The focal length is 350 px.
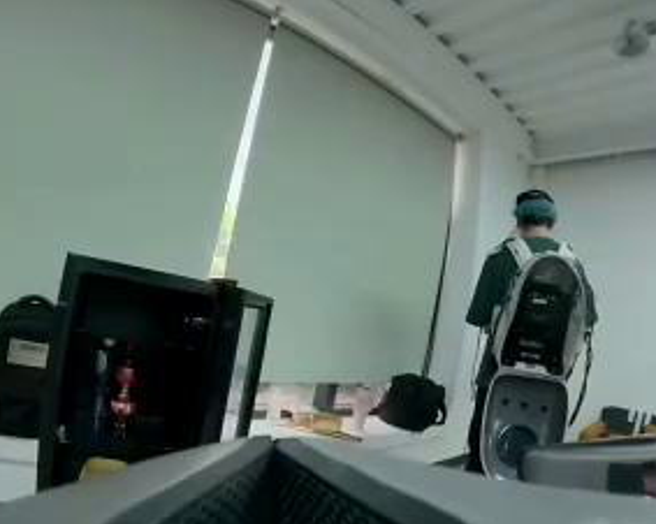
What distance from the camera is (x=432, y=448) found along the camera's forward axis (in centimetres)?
226.7

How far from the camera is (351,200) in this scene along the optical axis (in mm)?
2109

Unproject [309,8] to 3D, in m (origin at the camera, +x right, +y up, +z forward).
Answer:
(-0.066, 1.459, 1.765)

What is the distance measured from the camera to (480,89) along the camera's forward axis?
8.701 ft

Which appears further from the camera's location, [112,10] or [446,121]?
[446,121]

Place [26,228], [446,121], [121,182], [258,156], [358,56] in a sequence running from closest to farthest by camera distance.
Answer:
1. [26,228]
2. [121,182]
3. [258,156]
4. [358,56]
5. [446,121]

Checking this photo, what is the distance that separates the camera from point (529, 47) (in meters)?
2.129

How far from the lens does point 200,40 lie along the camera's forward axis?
1.507m

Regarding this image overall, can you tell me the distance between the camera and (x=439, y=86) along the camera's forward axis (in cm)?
236.9

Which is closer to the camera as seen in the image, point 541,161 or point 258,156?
point 258,156

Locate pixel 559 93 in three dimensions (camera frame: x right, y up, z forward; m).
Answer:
(1.923, 1.357, 2.518)

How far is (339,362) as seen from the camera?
6.768 ft

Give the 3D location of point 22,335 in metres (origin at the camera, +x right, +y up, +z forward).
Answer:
(-1.008, -0.245, 0.886)

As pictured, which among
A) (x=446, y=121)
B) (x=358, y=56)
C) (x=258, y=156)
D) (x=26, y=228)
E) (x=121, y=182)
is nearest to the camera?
(x=26, y=228)

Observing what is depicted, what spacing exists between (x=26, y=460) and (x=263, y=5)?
238.2cm

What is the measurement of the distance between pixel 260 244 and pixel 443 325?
1.632 m

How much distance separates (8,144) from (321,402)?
2.041 meters

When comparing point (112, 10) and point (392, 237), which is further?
point (392, 237)

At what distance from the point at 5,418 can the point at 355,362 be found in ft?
5.996

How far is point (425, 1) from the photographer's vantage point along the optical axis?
6.372ft

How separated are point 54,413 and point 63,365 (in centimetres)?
11.4

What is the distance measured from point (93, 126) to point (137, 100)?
0.763 feet

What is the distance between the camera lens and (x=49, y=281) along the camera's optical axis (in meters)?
1.116
